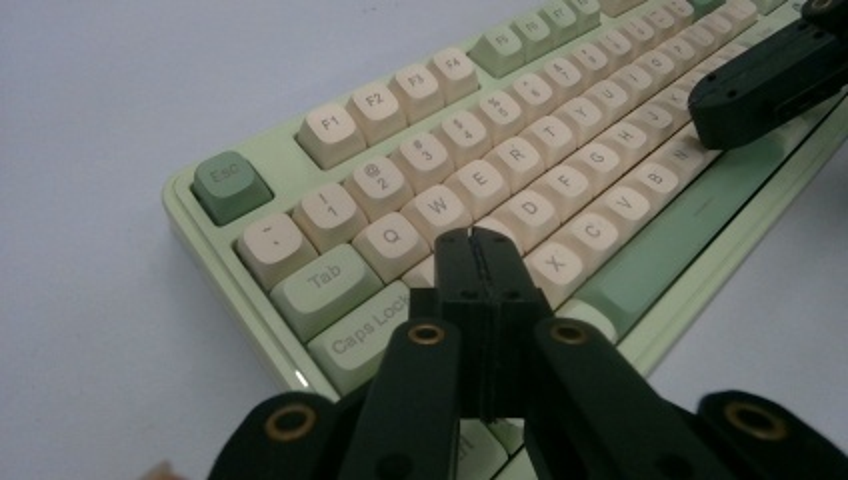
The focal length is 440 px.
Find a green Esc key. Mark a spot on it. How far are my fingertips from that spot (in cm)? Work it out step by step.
Where the fingertips would meet: at (461, 269), depth ≈ 11.4 cm
Green Esc key: at (231, 191), depth ≈ 12.9 cm
Forward = object depth − fingertip depth = 12.9 − 11.4 = 1.5 cm
Right of the fingertips ≈ -6.7 cm
Down from the fingertips ≈ -2.2 cm
Total distance = √(forward² + right² + down²) = √(1.5² + (-6.7)² + (-2.2)²) = 7.2 cm
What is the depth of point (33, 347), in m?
0.136
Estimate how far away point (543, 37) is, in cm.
18.9
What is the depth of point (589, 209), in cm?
14.8
